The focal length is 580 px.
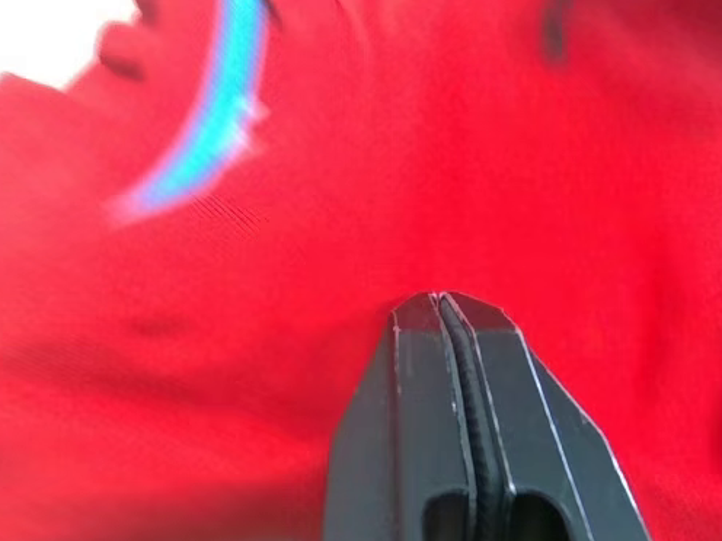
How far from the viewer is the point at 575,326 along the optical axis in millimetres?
101

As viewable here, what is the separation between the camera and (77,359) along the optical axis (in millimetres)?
92

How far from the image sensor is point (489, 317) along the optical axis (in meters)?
0.08

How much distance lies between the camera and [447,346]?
0.07 meters

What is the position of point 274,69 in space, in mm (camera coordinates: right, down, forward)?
(-20, -47, 133)

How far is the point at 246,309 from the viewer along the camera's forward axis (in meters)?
0.10

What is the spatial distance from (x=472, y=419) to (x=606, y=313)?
5.1 centimetres

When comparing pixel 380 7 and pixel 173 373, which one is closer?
pixel 173 373

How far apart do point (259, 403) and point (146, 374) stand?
19mm

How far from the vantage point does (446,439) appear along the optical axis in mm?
60

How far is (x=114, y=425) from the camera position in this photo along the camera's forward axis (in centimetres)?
8.8

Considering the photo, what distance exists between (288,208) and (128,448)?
0.162 feet

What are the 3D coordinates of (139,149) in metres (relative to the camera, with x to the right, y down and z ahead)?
(-0.047, -0.026, 0.123)

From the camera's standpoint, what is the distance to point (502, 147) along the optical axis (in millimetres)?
119

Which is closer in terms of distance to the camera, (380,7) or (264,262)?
(264,262)

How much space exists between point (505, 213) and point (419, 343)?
0.162ft

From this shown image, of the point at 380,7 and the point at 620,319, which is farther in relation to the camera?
the point at 380,7

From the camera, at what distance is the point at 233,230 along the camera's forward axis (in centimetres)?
10.6

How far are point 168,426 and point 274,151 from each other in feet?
0.19

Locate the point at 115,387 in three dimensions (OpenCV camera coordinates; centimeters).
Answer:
(-3.9, 1.8, 9.1)

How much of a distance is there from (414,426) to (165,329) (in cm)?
5.1
